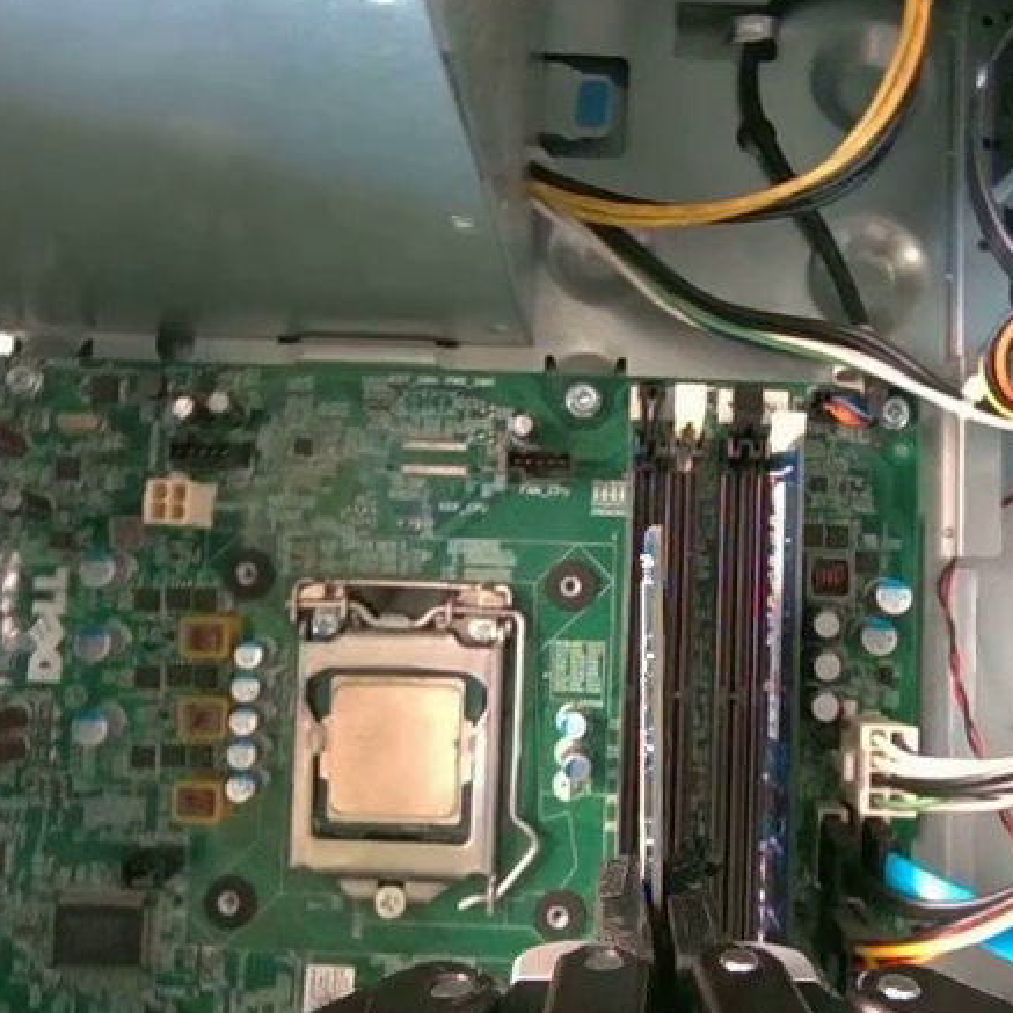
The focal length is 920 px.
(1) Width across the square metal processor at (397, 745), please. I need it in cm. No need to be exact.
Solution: Measured across, the square metal processor at (397, 745) comes to 3 cm.
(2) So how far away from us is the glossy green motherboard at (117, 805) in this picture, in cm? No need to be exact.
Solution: Looking through the camera, the glossy green motherboard at (117, 805) is about 21 cm away.
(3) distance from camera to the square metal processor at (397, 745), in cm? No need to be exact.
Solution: From where the picture was taken, the square metal processor at (397, 745) is about 21 cm away.
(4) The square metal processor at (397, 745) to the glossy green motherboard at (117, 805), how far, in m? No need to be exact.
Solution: The direct distance between the square metal processor at (397, 745) and the glossy green motherboard at (117, 805) works out to 0.07 m.
